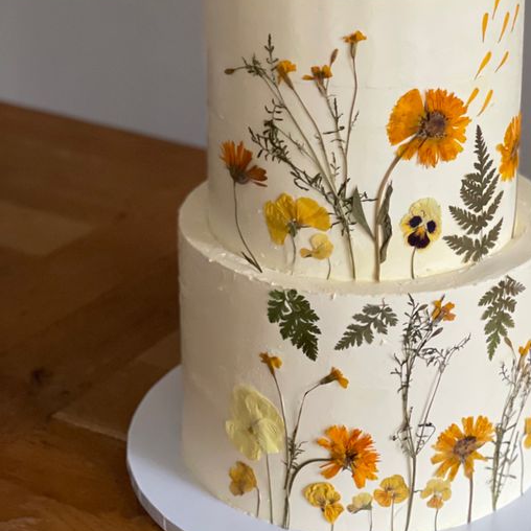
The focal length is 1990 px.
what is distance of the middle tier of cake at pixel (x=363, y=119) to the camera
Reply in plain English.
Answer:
Roughly 117.2 cm from the viewpoint.
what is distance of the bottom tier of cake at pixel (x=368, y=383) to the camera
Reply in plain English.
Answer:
Roughly 119.8 cm from the viewpoint.
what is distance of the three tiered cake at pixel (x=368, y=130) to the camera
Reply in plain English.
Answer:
Roughly 117.3 cm from the viewpoint.
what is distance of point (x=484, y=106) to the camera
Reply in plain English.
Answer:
Roughly 120.0 cm from the viewpoint.
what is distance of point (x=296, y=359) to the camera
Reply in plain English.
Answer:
Roughly 120.0 cm from the viewpoint.
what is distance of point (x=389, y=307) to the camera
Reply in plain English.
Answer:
Roughly 118.3 cm from the viewpoint.
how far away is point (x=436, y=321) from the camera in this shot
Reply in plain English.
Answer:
Point (x=436, y=321) sits about 119.4 cm away.
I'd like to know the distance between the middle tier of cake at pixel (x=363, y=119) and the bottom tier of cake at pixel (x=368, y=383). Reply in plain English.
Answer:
Somewhere around 16.1 cm.
